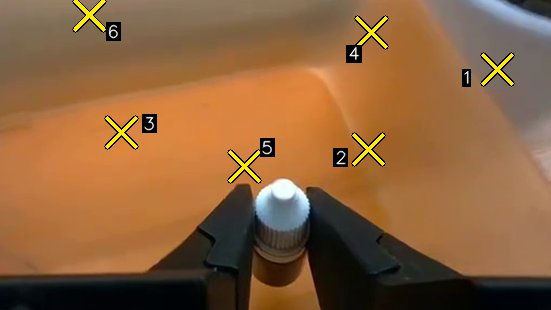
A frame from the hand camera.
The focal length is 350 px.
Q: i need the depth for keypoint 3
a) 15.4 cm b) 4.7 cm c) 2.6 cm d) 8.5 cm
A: a
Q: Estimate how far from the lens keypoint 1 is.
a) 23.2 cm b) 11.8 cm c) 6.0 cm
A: b
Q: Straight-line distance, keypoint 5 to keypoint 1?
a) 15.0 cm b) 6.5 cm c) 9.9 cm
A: c
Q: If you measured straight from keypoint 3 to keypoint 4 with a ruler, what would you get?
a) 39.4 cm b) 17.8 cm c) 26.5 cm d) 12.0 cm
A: d
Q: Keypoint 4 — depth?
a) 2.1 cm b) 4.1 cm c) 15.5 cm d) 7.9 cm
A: c
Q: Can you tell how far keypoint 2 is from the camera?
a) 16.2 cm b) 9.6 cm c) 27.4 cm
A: a
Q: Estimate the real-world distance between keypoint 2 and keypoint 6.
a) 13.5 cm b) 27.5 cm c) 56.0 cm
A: a
